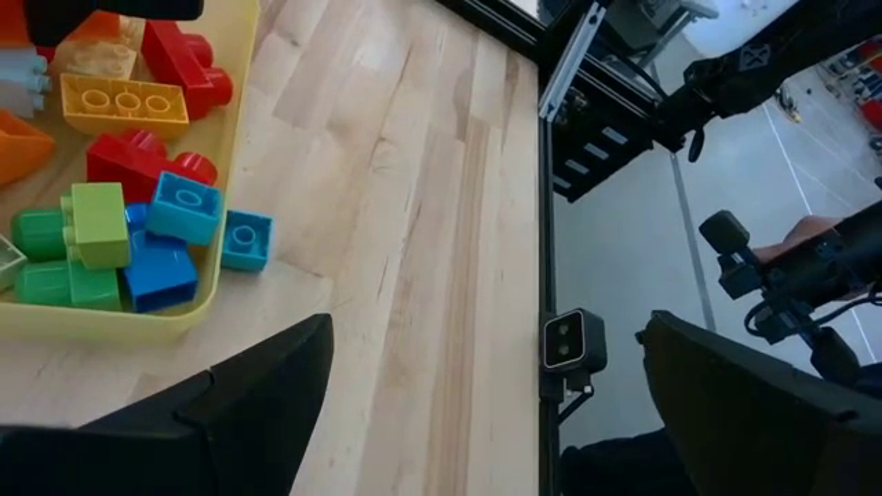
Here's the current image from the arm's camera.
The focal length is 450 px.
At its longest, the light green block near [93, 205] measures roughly 4 centimeters.
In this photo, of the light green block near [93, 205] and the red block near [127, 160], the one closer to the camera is the light green block.
